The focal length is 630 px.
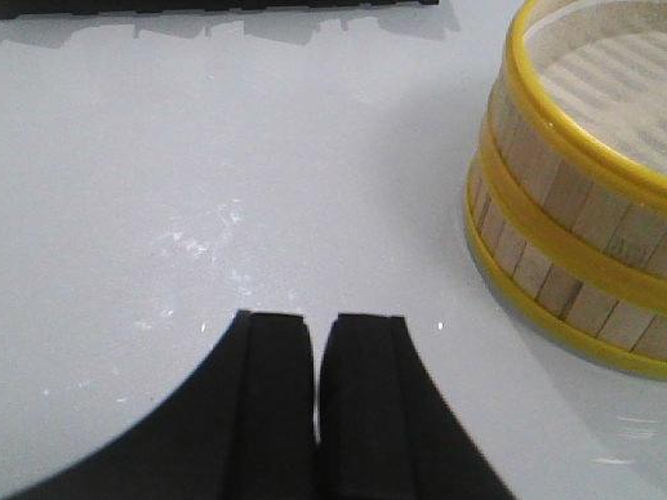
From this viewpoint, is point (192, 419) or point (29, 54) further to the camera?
point (29, 54)

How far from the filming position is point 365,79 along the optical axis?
0.513 meters

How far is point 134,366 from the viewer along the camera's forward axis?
348 millimetres

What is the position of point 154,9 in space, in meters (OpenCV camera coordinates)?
(-0.163, -0.219, 0.564)

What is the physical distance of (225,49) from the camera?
0.535 metres

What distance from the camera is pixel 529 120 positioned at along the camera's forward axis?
30.6 centimetres

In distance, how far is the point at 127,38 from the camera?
543 millimetres

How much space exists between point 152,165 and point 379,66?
207 millimetres

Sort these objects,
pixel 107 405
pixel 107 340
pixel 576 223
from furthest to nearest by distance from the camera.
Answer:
pixel 107 340 > pixel 107 405 > pixel 576 223

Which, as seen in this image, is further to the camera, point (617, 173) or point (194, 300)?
point (194, 300)

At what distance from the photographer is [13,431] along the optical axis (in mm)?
325

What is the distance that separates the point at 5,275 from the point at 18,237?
1.15 inches

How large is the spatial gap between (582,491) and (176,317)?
0.230m

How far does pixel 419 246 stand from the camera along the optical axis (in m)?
0.405

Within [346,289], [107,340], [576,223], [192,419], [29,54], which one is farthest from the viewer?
[29,54]

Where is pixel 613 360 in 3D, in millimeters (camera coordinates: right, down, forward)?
(150, 59, 348)

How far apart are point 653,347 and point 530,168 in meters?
0.112

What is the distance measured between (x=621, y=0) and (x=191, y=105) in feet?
1.009

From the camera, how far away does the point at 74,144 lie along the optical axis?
0.457 meters

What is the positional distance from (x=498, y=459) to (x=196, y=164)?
0.273 metres

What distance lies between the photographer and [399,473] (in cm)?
7.8

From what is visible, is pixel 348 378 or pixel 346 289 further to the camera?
pixel 346 289

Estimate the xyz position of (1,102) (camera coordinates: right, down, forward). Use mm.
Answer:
(-258, -115, 486)
